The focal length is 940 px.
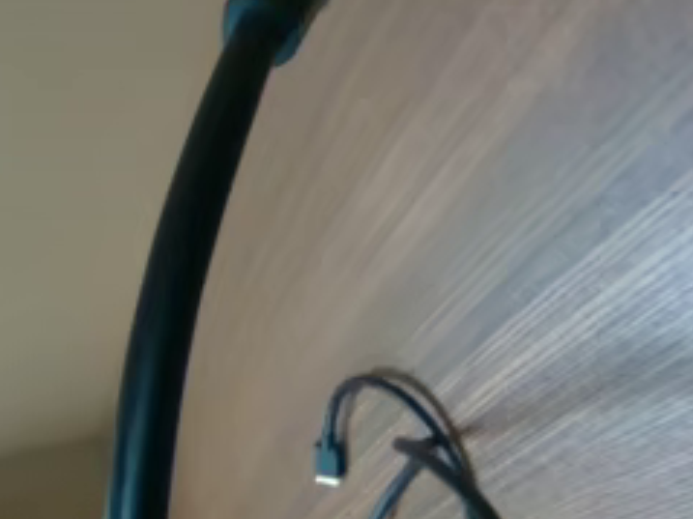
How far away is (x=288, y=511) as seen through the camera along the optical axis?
61.7 cm

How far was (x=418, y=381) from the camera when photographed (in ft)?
1.46

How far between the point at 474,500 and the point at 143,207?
0.35m

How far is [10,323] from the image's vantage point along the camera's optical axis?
2.491 feet

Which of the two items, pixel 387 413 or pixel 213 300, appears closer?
pixel 387 413

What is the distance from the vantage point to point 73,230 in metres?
0.67

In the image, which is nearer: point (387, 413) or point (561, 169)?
point (561, 169)

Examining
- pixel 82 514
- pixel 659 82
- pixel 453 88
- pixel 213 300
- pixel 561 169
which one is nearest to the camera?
pixel 659 82

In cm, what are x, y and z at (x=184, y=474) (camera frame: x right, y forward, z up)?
(-14.2, 81.5, -18.8)

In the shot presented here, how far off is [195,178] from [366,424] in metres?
0.42

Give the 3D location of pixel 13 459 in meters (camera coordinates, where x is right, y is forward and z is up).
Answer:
(-0.394, 1.069, -0.240)

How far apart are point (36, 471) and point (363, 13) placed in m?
0.83

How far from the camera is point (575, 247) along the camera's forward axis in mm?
339

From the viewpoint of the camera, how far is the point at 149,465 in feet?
0.28

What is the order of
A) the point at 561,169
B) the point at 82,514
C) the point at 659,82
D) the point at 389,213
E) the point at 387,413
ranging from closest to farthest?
1. the point at 659,82
2. the point at 561,169
3. the point at 389,213
4. the point at 387,413
5. the point at 82,514

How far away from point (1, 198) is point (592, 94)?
0.40 metres

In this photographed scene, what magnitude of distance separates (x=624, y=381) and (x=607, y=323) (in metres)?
0.02

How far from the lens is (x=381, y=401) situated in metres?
0.48

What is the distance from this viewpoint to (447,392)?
16.81 inches

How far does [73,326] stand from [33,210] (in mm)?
224

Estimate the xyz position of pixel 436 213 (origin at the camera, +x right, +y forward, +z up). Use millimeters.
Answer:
(34, 404, 19)

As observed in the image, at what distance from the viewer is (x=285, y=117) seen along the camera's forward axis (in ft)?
1.65

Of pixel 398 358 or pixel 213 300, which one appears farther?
pixel 213 300
